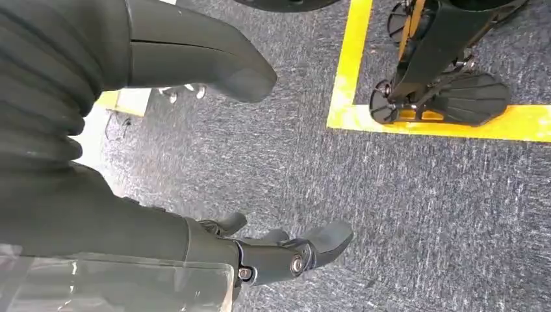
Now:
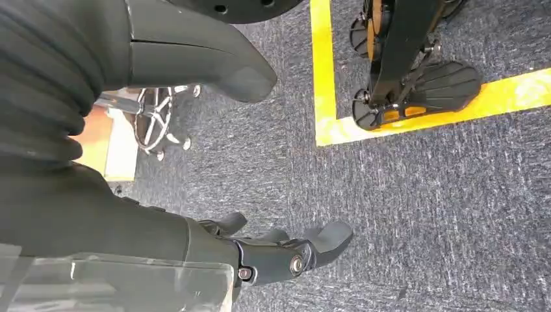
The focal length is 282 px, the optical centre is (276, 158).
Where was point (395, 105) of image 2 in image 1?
[413, 106]
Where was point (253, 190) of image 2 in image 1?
[256, 154]
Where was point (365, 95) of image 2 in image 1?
[386, 88]
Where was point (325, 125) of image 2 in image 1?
[340, 108]
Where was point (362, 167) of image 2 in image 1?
[365, 158]
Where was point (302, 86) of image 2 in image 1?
[326, 62]
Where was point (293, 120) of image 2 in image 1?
[309, 94]
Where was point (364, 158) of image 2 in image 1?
[369, 150]
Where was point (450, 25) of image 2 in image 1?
[497, 32]
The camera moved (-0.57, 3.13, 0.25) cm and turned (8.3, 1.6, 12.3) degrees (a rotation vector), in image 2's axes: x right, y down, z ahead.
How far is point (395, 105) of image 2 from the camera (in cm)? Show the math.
Same point in image 1: (413, 106)
Lens distortion: small
With the camera's turn undone = (413, 106) rotated by (-8.3, -1.6, -12.3) degrees = (391, 121)
Parallax in y = 121 − 105 = 16 px
Pixels from centre = 121 − 158 = -37 px
Depth = (focal length × move down − pixels from centre × move ahead) ÷ parallax = (282 × 3.13 − (-37) × 0.25) ÷ 16 = (882.66 − (-9.25)) ÷ 16 = 891.91 ÷ 16 = 55.7 cm
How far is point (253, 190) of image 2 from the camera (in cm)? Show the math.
Same point in image 1: (256, 154)
Lens distortion: small
With the camera's turn undone = (256, 154) rotated by (-8.3, -1.6, -12.3) degrees = (252, 200)
Parallax in y = 200 − 190 = 10 px
Pixels from centre = 200 − 158 = 42 px
Depth = (focal length × move down − pixels from centre × move ahead) ÷ parallax = (282 × 3.13 − 42 × 0.25) ÷ 10 = (882.66 − 10.5) ÷ 10 = 872.16 ÷ 10 = 87.2 cm
